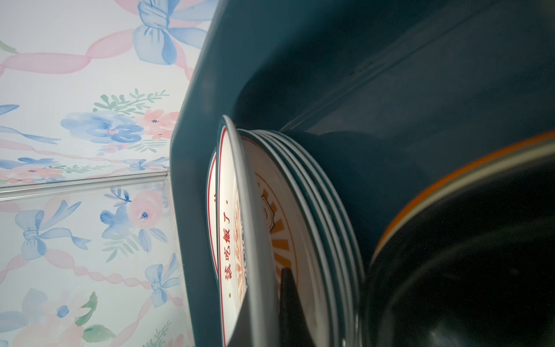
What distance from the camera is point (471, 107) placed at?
0.072 metres

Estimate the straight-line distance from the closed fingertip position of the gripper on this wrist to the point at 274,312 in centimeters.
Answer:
3.5

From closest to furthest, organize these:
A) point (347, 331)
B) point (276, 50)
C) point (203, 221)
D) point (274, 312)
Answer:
point (274, 312) → point (347, 331) → point (276, 50) → point (203, 221)

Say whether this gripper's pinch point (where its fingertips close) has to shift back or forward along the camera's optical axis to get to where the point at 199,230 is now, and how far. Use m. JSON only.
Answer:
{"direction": "forward", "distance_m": 0.139}

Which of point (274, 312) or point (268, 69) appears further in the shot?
point (268, 69)

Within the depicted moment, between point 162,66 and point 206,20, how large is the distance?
10.1 cm

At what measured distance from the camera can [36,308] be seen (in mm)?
572

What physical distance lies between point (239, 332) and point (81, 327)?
89.0 cm

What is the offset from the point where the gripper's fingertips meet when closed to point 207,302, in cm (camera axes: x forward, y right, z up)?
(12.6, -6.6, -8.5)

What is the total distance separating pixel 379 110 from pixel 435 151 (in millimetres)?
30

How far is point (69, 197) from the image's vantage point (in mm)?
668

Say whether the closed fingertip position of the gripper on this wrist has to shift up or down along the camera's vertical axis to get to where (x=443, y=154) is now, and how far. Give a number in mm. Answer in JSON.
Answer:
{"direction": "up", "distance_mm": 58}

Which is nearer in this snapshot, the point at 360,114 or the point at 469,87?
the point at 469,87

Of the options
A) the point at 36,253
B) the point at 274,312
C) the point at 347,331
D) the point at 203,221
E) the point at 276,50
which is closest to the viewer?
the point at 274,312

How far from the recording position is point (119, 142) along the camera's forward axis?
484 mm

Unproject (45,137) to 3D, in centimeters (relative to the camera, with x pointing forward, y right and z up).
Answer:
(39.9, -45.2, 7.0)

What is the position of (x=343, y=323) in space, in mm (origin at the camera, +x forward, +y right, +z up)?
(82, 33, -59)

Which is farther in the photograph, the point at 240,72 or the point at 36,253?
the point at 36,253

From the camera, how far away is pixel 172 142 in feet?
0.662

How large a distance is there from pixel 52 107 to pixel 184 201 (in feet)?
0.995

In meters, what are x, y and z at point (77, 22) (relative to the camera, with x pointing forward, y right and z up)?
(0.209, -0.203, 0.152)

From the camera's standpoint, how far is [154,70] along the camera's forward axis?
0.293 meters

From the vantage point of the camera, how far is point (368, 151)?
0.105 meters

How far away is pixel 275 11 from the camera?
85 millimetres

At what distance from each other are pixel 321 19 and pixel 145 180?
2.855 feet

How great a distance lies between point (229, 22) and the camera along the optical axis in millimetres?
89

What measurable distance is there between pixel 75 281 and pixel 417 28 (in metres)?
0.955
